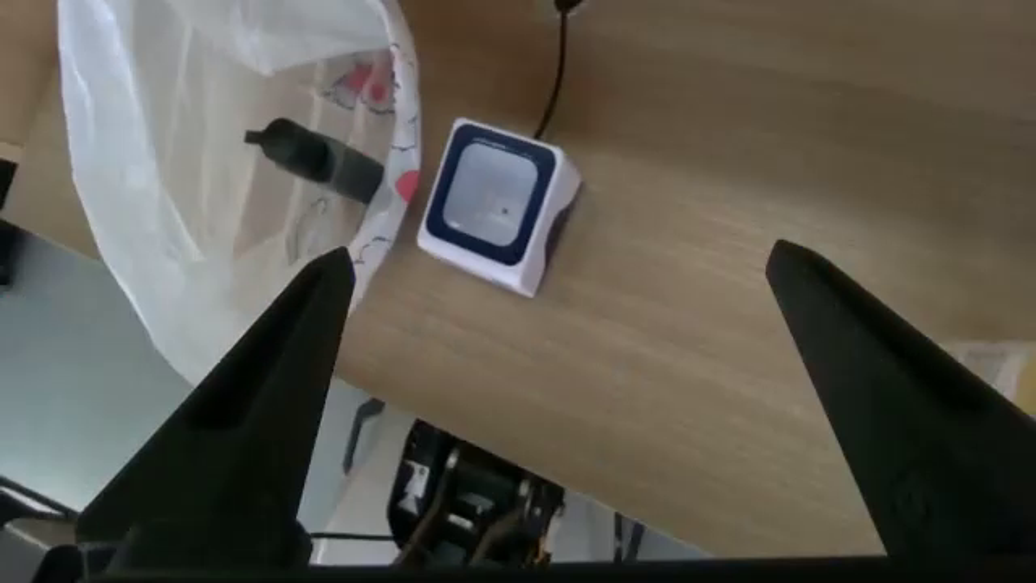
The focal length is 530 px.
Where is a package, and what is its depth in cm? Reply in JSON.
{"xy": [185, 70], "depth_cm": 41.7}
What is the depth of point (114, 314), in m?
1.535
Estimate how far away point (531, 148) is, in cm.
37.4
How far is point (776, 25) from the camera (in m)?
0.405
